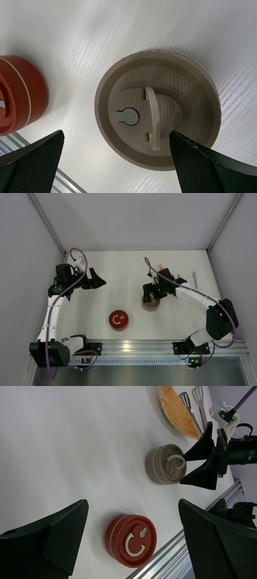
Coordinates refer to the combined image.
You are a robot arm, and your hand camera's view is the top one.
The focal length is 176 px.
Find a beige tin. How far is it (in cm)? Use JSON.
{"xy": [158, 107], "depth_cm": 14.3}
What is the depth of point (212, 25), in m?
0.172
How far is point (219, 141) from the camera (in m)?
0.204
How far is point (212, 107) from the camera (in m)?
0.139
